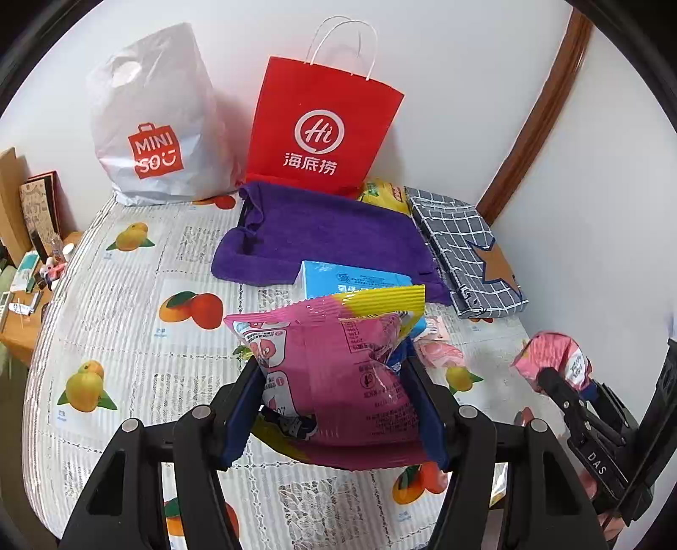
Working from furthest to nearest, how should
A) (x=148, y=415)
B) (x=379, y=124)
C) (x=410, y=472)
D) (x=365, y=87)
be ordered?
1. (x=379, y=124)
2. (x=365, y=87)
3. (x=410, y=472)
4. (x=148, y=415)

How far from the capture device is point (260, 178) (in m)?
0.432

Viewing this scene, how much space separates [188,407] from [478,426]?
0.819 feet

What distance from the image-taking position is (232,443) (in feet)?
0.212

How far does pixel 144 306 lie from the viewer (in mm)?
259

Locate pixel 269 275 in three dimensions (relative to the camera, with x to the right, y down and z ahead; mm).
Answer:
(-82, -24, 327)

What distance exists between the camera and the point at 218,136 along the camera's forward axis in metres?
0.342

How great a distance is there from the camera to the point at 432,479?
233 mm

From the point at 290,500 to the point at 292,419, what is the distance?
0.176 meters

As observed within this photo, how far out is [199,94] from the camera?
25.1 cm

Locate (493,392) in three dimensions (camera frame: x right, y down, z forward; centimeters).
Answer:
(25.8, 15.8, 34.0)

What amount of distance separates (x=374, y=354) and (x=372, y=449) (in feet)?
0.129

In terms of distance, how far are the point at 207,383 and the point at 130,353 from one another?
10.0 centimetres

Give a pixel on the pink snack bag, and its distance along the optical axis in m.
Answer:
(334, 372), 0.091 m

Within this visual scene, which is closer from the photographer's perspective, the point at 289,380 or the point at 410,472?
the point at 289,380

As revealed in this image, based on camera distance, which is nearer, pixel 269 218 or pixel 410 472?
pixel 410 472

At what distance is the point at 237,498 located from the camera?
17.2cm

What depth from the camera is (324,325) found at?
103 millimetres
